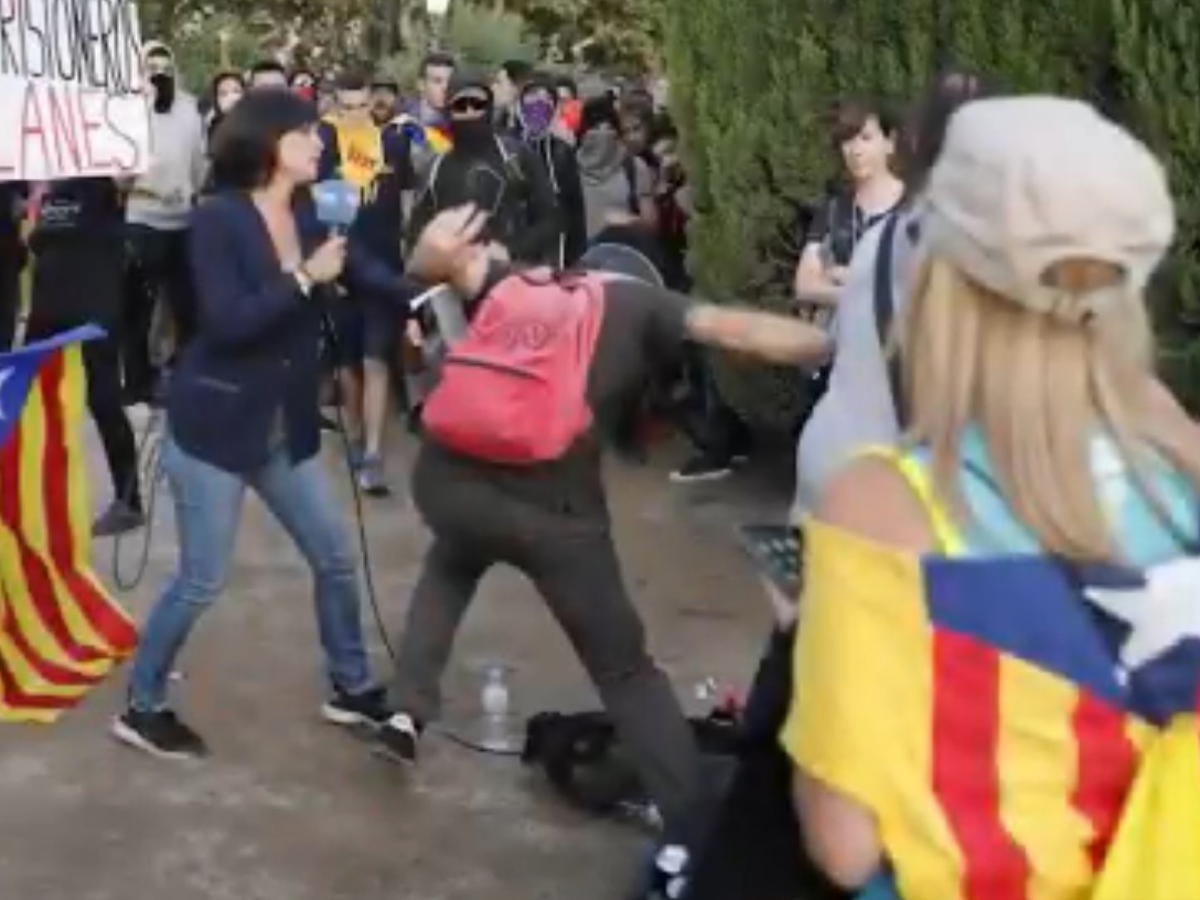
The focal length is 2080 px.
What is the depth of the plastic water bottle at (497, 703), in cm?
575.4
